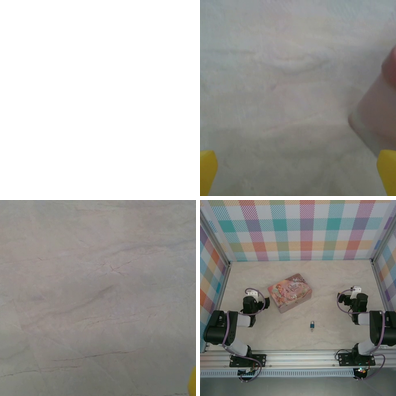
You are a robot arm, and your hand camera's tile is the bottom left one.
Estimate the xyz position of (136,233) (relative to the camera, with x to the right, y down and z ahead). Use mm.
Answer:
(46, -77, 278)

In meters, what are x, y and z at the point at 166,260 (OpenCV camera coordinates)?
(0.071, -0.039, 0.244)

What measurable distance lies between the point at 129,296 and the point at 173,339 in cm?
5.5

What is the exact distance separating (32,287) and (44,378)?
0.101 m

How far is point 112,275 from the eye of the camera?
0.236m

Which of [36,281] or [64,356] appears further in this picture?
[36,281]

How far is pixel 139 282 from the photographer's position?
228 millimetres

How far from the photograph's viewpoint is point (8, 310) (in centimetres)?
21.6

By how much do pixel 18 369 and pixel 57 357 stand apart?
0.107 feet

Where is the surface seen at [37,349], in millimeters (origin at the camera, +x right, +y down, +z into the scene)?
(-51, 43, 188)

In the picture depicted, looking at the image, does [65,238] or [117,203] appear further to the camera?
[117,203]

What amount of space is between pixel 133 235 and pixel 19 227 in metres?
0.160

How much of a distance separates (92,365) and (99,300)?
0.211 ft

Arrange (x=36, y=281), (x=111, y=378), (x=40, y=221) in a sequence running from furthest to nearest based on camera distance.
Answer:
(x=40, y=221) → (x=36, y=281) → (x=111, y=378)

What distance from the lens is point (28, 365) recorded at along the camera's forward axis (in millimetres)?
179

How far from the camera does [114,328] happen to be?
0.642ft

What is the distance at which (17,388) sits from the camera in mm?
167

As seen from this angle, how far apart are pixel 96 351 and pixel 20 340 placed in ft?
0.221

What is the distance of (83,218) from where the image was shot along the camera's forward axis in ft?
1.016

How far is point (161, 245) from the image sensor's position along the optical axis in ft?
0.855

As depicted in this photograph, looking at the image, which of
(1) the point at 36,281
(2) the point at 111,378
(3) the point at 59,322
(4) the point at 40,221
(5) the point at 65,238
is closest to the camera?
(2) the point at 111,378

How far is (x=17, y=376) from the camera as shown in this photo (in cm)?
17.3

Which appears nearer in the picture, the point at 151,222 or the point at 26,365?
the point at 26,365
